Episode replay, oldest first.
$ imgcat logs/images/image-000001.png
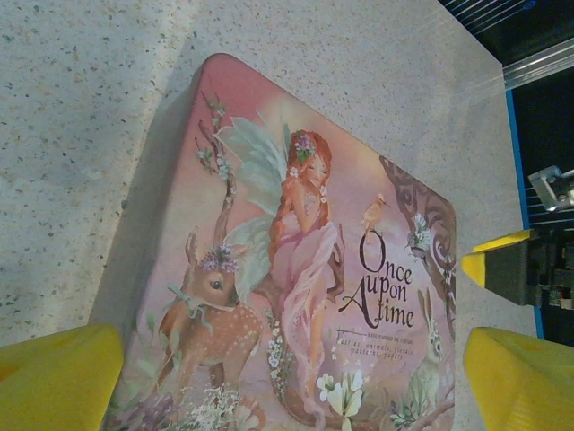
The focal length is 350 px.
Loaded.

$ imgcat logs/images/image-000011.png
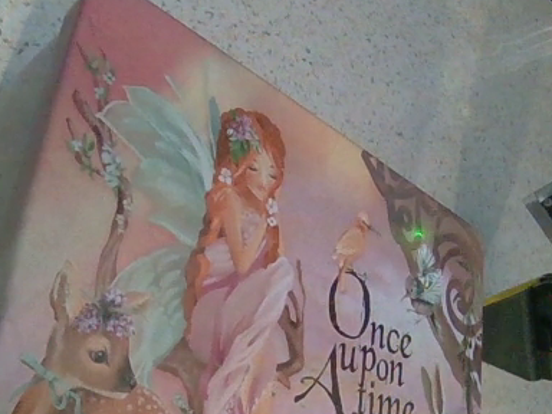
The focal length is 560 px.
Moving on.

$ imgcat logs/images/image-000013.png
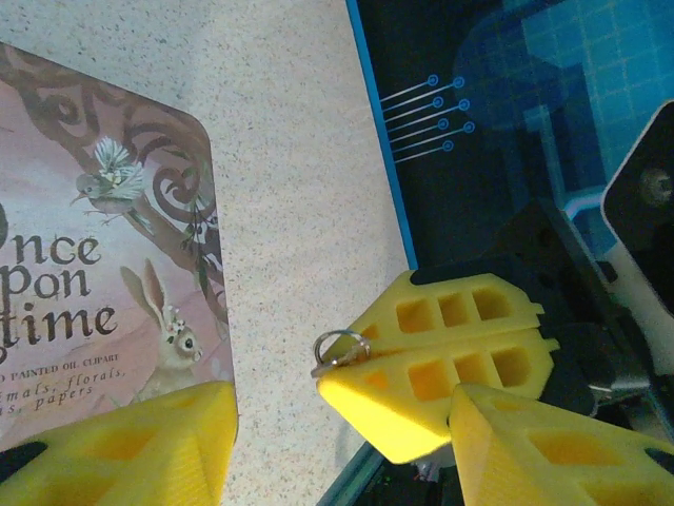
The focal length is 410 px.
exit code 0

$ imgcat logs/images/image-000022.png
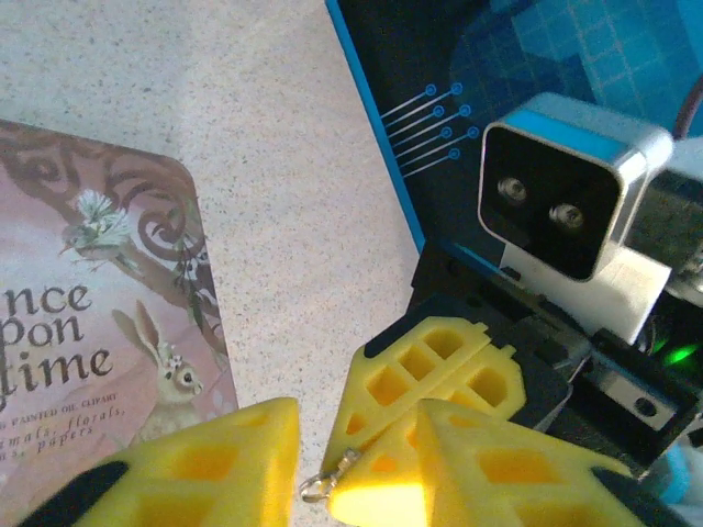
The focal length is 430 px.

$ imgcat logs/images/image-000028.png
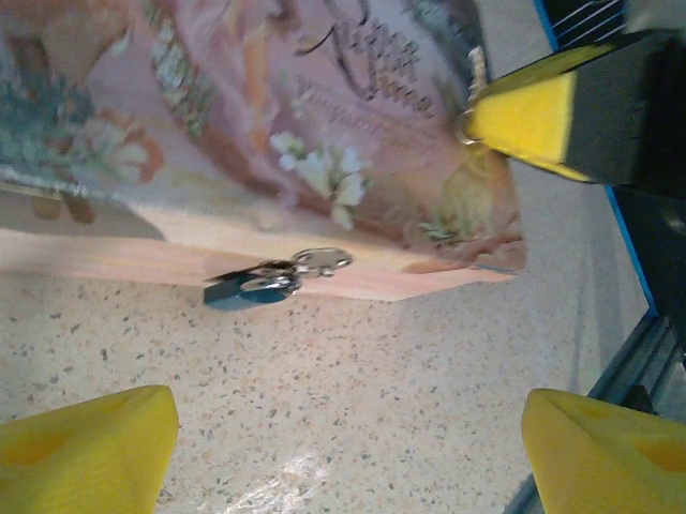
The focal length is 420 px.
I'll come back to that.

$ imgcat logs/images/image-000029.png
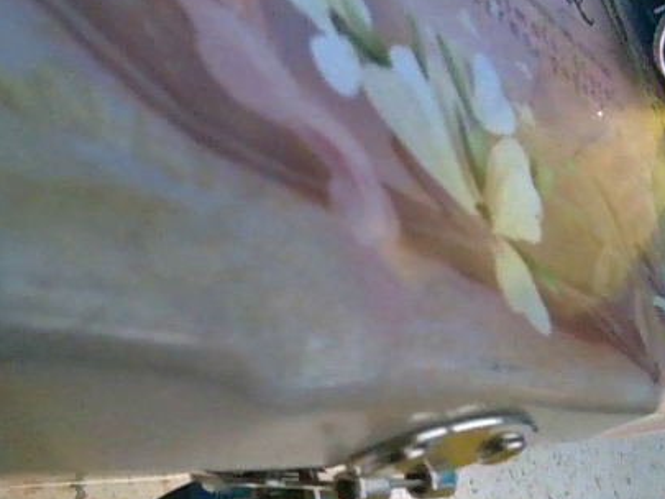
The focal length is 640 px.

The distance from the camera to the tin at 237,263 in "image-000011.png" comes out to 18.3 cm.
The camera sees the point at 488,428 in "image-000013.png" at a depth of 7.1 cm.
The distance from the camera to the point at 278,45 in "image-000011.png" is 36.0 cm.
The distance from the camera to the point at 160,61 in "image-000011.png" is 17.6 cm.
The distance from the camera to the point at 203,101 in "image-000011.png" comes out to 18.6 cm.
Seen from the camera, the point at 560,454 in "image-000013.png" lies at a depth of 7.1 cm.
